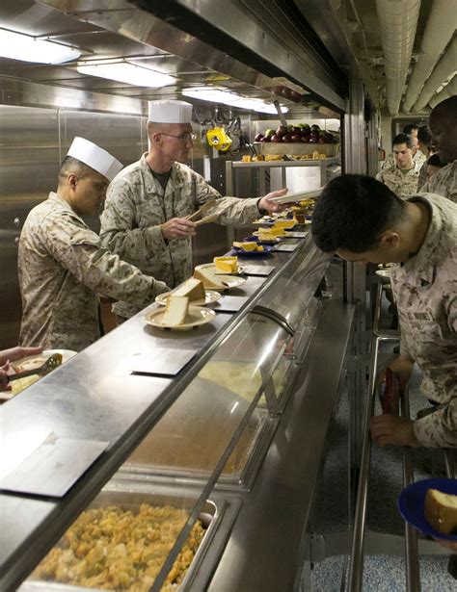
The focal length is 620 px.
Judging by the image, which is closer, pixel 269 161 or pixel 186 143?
pixel 186 143

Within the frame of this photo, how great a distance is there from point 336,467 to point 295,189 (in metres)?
3.81

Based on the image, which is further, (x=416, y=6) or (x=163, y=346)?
(x=416, y=6)

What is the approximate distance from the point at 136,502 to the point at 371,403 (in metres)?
0.99

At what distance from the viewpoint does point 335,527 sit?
234 centimetres

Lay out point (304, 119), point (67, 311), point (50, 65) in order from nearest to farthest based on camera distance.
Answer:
point (67, 311), point (50, 65), point (304, 119)

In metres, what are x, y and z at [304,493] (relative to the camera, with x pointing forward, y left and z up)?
(1.49, -0.18, -0.48)

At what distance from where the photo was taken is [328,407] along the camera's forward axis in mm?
1998

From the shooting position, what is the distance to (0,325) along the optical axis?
12.4ft

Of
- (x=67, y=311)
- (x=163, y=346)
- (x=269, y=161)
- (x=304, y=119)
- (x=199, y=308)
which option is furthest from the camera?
(x=304, y=119)

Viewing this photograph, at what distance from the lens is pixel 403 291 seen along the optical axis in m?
1.63

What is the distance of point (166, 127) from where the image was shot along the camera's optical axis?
291 centimetres

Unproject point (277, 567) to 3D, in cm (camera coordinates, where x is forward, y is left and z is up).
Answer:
(123, -10, -54)

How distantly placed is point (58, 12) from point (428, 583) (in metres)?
2.49

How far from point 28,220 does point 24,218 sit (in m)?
1.44

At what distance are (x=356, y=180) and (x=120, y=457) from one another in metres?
0.93

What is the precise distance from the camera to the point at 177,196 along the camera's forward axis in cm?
315

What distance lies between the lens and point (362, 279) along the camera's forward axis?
3.54 metres

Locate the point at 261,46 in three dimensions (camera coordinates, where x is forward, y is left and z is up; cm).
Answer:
(142, -8, 57)

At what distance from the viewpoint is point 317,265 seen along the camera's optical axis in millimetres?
3021

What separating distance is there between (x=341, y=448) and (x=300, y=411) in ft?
1.97

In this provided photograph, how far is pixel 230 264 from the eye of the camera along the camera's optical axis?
7.25 ft
